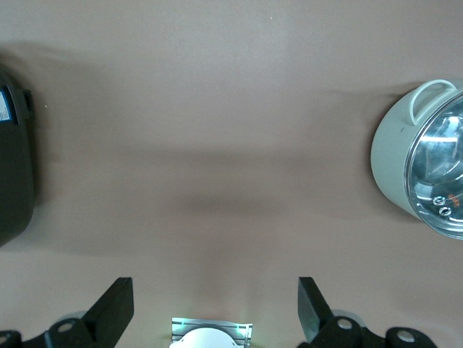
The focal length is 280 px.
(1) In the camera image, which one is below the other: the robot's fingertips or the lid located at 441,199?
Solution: The robot's fingertips appear below the lid located at 441,199 in the camera image.
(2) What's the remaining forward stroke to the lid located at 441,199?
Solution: Estimated 28.6 centimetres.
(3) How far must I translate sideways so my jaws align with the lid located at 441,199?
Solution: Maybe 34.6 centimetres right.
